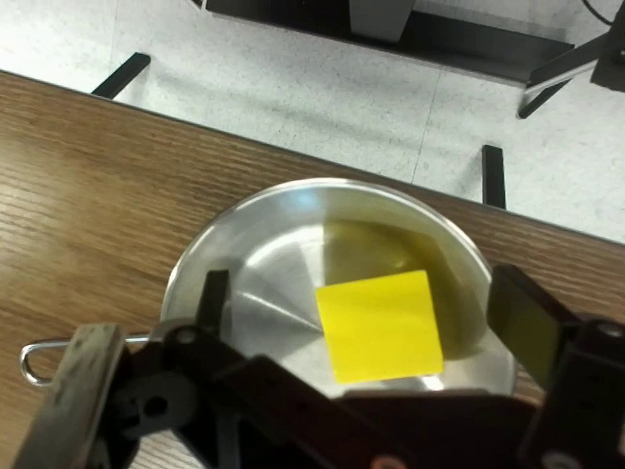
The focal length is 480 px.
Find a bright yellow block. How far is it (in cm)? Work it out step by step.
Location: (376, 310)
Edges: (326, 338), (435, 320)
Span in pixels = √((435 − 326)² + (338 − 320)²) = 110 px
Real span ≈ 4.1 cm
Depth = focal length × real span / span in pixels = 480 × 4.1 / 110 = 17.9 cm
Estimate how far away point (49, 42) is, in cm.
93.2
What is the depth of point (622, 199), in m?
0.835
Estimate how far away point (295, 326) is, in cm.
20.7
